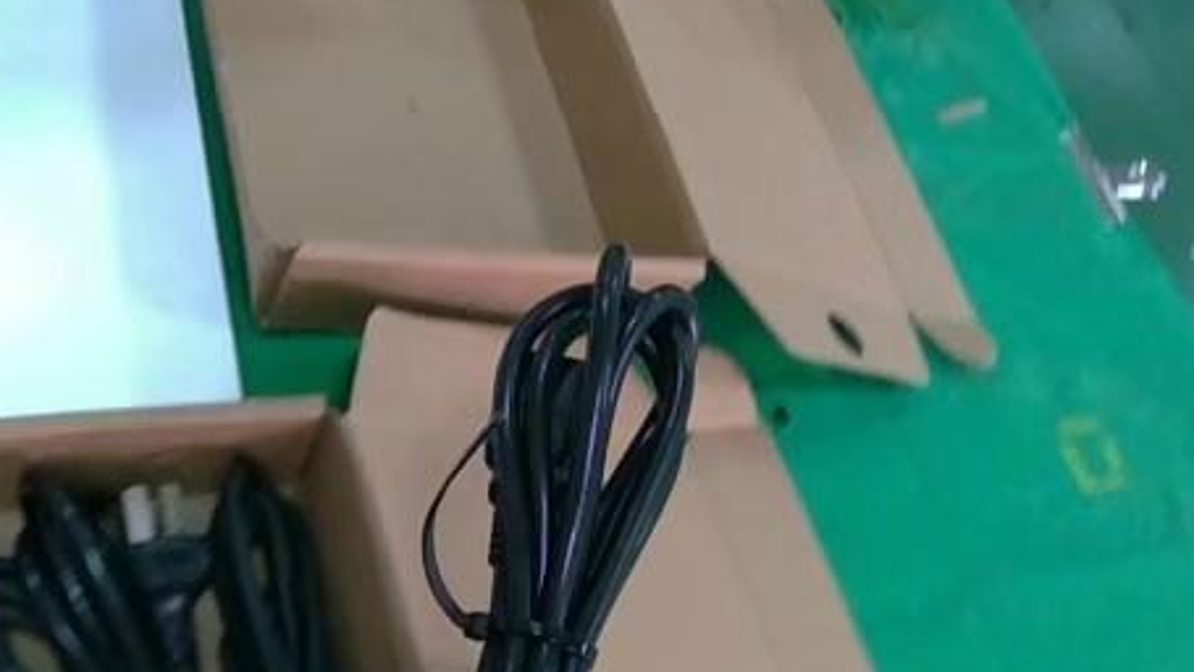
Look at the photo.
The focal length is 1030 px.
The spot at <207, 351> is 0.000 meters above the work surface.
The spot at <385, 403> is 0.051 meters above the work surface.
